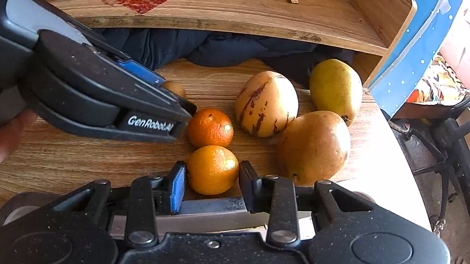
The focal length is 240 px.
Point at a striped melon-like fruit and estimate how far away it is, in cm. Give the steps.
Pixel: (267, 104)
Edges: (241, 126), (290, 82)
Apparent size = √((290 - 241)² + (126 - 82)²) = 66 px
Physical size ≈ 5.2 cm
Depth = focal length × physical size / apparent size = 240 × 5.2 / 66 = 18.9 cm
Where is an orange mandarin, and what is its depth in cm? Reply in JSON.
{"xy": [212, 169], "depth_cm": 14.5}
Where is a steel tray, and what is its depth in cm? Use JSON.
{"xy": [210, 206], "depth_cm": 14.5}
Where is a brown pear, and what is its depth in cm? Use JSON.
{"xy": [314, 144], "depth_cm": 15.5}
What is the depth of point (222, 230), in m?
0.147
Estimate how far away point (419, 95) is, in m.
0.924
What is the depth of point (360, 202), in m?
0.071
